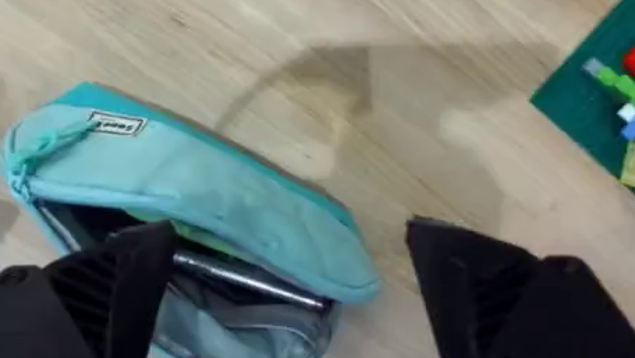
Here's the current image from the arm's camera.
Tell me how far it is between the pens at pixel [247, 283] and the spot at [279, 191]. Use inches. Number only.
2.4

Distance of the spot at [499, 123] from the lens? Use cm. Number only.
34.0

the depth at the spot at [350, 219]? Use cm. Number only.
33.8

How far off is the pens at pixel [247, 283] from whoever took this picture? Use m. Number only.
0.312

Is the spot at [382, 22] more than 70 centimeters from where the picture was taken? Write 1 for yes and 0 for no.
0

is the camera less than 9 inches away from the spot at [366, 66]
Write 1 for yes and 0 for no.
0

